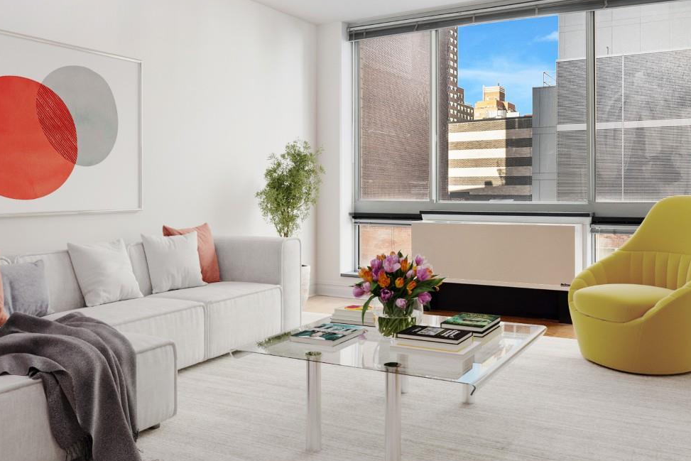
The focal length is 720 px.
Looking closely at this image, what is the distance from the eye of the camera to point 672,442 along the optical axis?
3186 millimetres

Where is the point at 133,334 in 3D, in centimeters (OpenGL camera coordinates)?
(-96, -47, -321)

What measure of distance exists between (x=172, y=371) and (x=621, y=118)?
4.45 m

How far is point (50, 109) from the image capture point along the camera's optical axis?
434cm

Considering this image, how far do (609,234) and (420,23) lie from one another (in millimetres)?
2596

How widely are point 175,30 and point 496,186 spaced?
3.16 meters

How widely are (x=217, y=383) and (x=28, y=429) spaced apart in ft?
5.05

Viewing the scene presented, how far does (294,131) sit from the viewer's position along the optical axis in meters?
6.91

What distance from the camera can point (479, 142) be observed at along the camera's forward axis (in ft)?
22.1

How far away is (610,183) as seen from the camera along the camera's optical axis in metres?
6.14

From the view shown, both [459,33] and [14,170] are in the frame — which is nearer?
[14,170]

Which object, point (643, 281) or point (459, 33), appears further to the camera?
point (459, 33)

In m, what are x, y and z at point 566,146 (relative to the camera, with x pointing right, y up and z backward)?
(1.88, 0.72, -6.31)

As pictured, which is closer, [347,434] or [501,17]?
[347,434]

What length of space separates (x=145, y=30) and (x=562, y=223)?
3.71 metres

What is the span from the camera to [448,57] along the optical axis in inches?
270

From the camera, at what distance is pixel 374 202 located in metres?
7.26

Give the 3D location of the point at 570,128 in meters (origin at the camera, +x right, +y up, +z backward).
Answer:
(1.91, 0.87, -6.28)

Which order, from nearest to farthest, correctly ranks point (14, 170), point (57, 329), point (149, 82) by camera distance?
point (57, 329) < point (14, 170) < point (149, 82)

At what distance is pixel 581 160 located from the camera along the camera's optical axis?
20.5ft

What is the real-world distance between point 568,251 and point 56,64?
4133 mm

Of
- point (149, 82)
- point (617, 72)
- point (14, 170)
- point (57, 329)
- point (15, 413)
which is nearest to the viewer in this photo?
point (15, 413)

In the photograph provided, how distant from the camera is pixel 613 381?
4.14m
